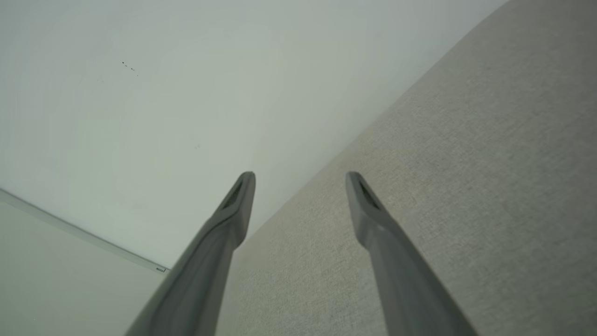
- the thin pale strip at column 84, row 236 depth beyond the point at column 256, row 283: 48.4 cm
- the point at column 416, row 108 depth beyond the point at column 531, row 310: 21.2 cm
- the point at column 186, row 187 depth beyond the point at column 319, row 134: 11.7 cm
